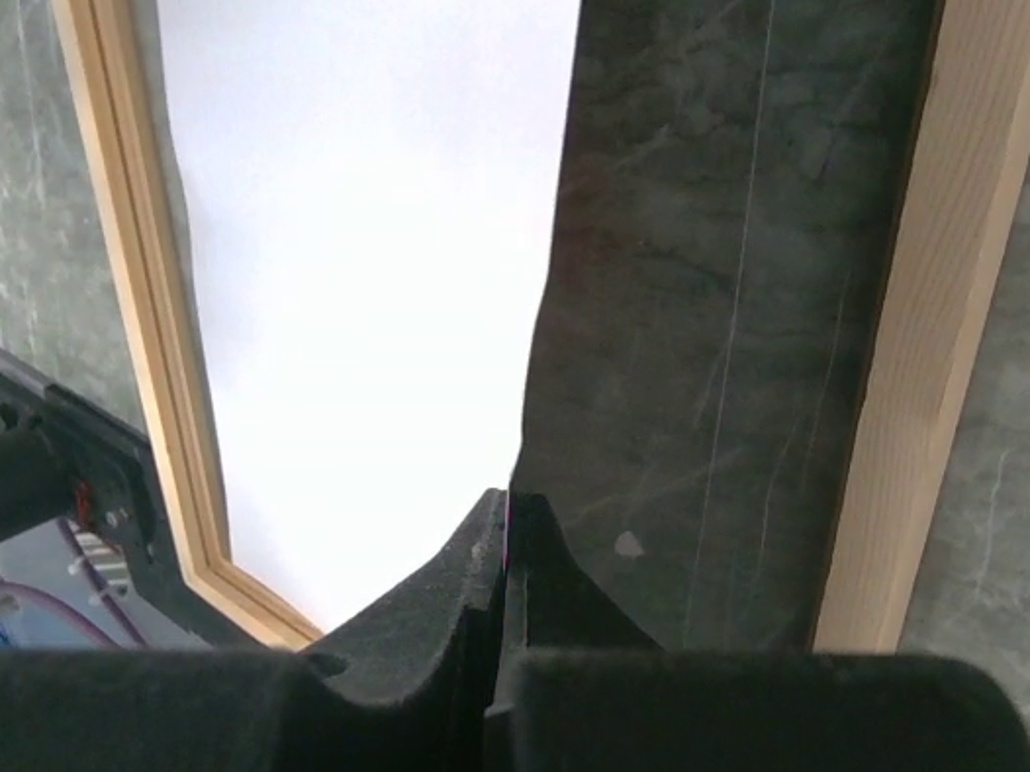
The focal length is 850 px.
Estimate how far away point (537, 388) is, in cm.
25.6
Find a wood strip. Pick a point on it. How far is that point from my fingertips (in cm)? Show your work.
Where the fingertips would meet: at (515, 508), depth ≈ 14.9 cm
Wood strip: at (1001, 102), depth ≈ 14.5 cm
Forward = object depth - fingertip depth = 14.5 - 14.9 = -0.4 cm
Right of the fingertips ≈ 8.4 cm
Down from the fingertips ≈ -7.0 cm
Straight-line distance = √(forward² + right² + down²) = √((-0.4)² + 8.4² + (-7.0)²) = 10.9 cm
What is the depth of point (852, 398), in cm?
19.3
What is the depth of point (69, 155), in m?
0.400
